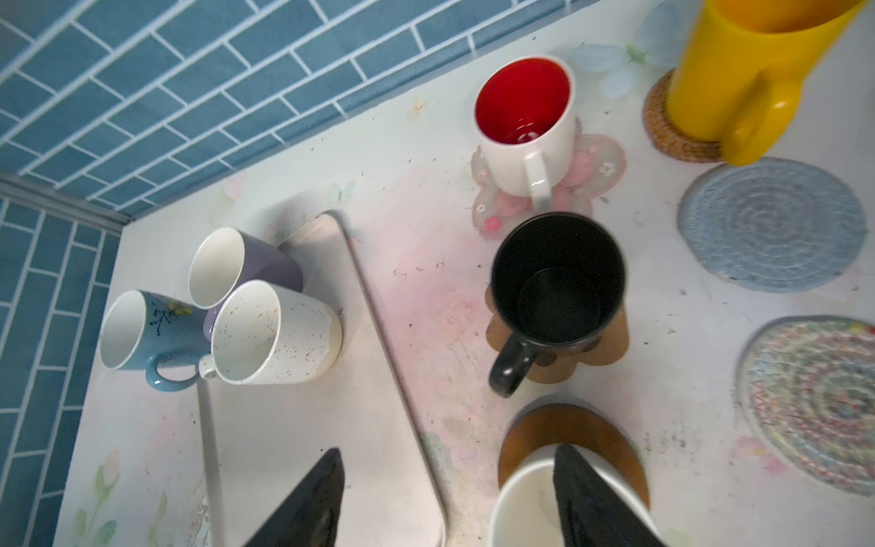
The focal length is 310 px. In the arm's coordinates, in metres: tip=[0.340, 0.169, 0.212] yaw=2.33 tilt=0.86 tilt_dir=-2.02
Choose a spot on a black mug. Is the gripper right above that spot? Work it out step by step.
Black mug: at (557, 266)
Spot straight below the gripper: (527, 418)
Gap right in the picture ≈ 0.037 m
Gap up in the picture ≈ 0.122 m
Picture right, in the arm's axes = (cos(yaw), sin(yaw)) = (cos(2.33), sin(2.33)) = (-0.688, 0.725)
Picture up, in the arm's axes = (-sin(yaw), cos(yaw)) = (-0.725, -0.688)
Move = gap right * picture right + gap up * picture up = 0.037 * (-0.688, 0.725) + 0.122 * (-0.725, -0.688) = (-0.114, -0.057) m
New position = tip + move = (0.340, 0.169) + (-0.114, -0.057) = (0.226, 0.112) m
Length of the move = sqrt((-0.114)^2 + (-0.057)^2) = 0.127 m
Lined up (within 0.02 m)? 0.127 >= 0.02, so no
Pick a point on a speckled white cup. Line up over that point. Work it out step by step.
Speckled white cup: at (278, 337)
Spot straight below the gripper: (527, 418)
Gap right in the picture ≈ -0.198 m
Gap up in the picture ≈ 0.061 m
Picture right, in the arm's axes = (cos(yaw), sin(yaw)) = (cos(2.33), sin(2.33)) = (-0.688, 0.725)
Picture up, in the arm's axes = (-sin(yaw), cos(yaw)) = (-0.725, -0.688)
Move = gap right * picture right + gap up * picture up = -0.198 * (-0.688, 0.725) + 0.061 * (-0.725, -0.688) = (0.092, -0.186) m
New position = tip + move = (0.340, 0.169) + (0.092, -0.186) = (0.432, -0.017) m
Length of the move = sqrt(0.092^2 + (-0.186)^2) = 0.208 m
Lined up already (within 0.02 m)? 0.208 >= 0.02, so no
